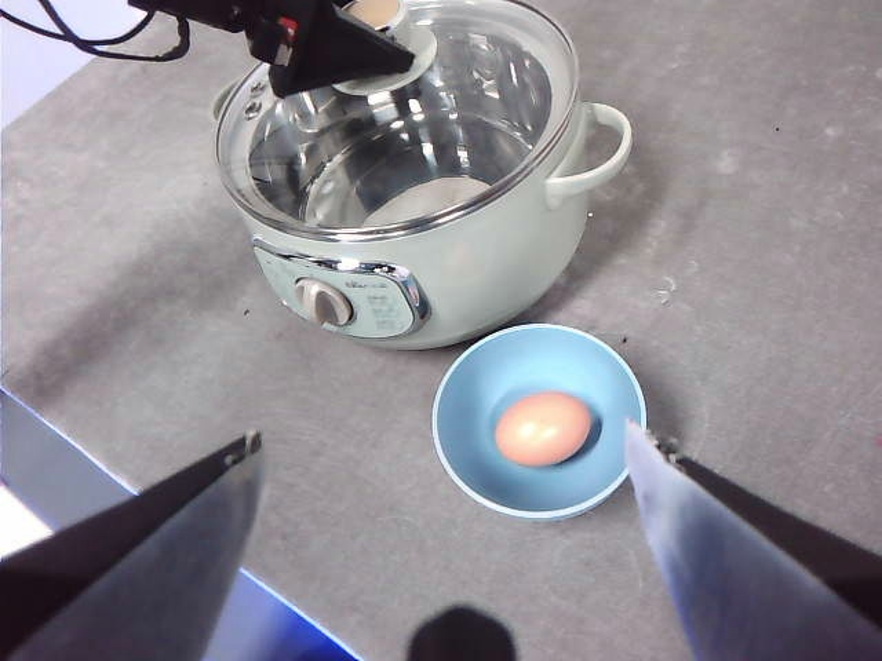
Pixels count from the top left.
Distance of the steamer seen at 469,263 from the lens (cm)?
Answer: 36.5 cm, roughly.
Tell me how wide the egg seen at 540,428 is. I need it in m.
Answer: About 0.057 m across.
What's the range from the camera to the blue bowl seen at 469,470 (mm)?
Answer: I'd say 363 mm.
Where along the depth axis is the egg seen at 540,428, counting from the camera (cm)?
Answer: Estimated at 36.5 cm.
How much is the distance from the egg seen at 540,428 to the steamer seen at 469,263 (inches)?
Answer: That's roughly 4.2 in.
